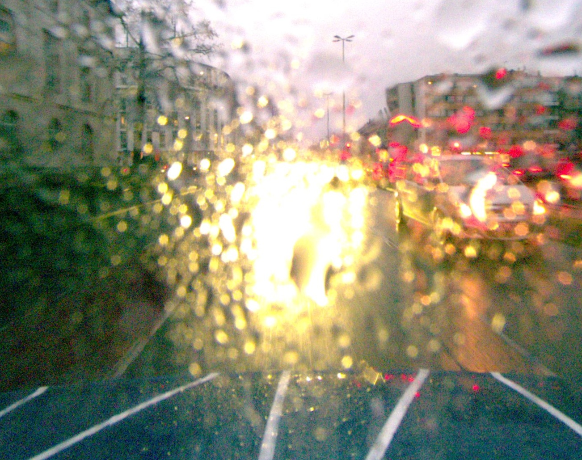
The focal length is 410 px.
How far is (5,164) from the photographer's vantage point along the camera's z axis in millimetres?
18024

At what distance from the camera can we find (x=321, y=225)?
34.5 ft

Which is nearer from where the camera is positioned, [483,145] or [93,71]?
[93,71]

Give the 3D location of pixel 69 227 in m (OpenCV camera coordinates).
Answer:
(-5.93, -0.11, 10.89)

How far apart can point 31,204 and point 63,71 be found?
12395mm

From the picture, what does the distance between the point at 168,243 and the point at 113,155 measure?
75.9ft

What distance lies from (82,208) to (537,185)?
14.1 metres

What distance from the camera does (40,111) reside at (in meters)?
20.2

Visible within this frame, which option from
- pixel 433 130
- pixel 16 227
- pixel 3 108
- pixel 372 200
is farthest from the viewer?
pixel 433 130

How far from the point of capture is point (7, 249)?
27.3ft

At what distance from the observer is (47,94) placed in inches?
818

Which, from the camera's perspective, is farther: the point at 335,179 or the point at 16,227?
the point at 335,179

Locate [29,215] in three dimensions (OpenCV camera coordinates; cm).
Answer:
(-824, -51, 1280)

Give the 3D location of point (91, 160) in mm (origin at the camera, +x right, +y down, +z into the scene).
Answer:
(-12831, -4547, 25511)

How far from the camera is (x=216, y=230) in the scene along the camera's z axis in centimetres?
1013

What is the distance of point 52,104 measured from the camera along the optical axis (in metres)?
21.0

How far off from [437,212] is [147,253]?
5467mm

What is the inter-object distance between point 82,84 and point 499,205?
25.8 m

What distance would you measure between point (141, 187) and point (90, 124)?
6286 mm

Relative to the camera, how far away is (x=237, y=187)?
1062 inches

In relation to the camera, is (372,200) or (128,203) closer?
(128,203)

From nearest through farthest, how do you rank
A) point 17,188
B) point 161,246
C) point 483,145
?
point 161,246 → point 17,188 → point 483,145

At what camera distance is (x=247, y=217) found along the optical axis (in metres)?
12.4
